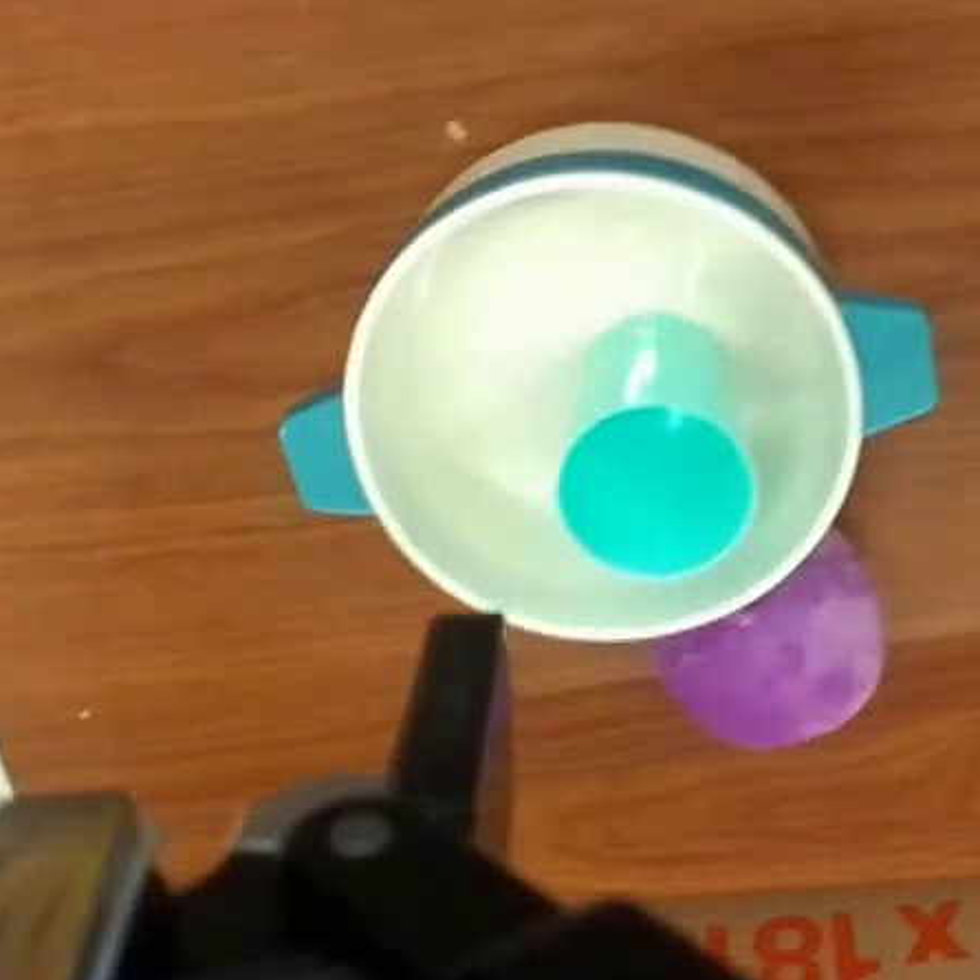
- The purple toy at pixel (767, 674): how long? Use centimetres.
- 6.1 centimetres
